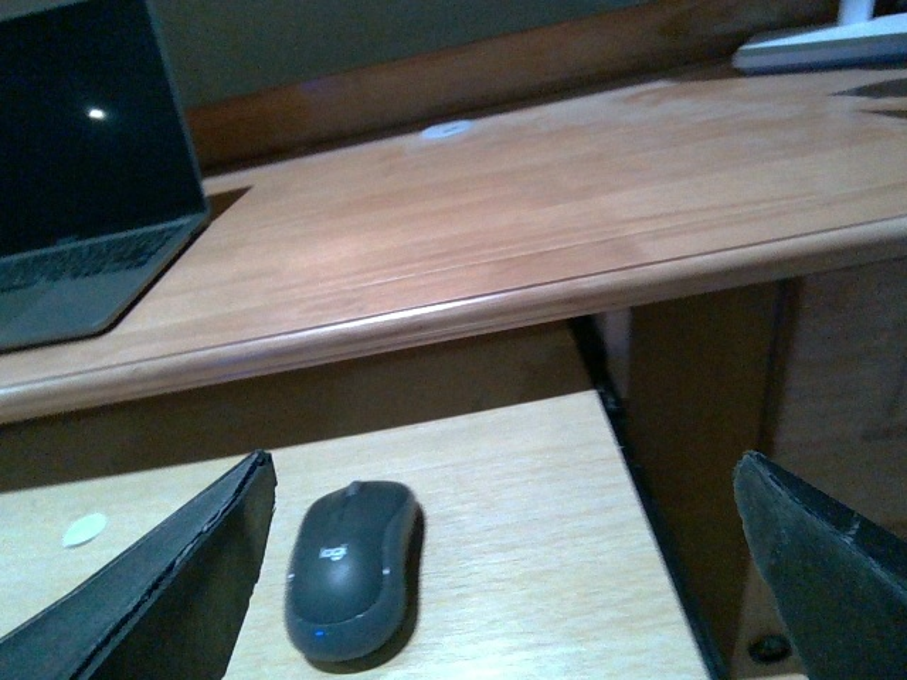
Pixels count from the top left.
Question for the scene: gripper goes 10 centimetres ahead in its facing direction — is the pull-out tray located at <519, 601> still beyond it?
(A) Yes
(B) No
B
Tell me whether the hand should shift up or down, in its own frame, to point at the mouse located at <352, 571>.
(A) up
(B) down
B
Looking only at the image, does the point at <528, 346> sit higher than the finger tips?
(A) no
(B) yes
B
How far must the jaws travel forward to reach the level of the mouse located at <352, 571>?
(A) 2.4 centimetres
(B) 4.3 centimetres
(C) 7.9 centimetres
C
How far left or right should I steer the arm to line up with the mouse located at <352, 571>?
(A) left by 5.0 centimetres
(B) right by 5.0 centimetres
A
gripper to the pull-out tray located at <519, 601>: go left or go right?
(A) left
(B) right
B
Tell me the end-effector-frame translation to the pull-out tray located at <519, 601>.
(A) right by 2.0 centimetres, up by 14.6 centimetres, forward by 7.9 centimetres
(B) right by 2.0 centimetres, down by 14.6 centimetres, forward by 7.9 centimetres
B
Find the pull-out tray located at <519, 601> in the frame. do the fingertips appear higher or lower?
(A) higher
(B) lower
A
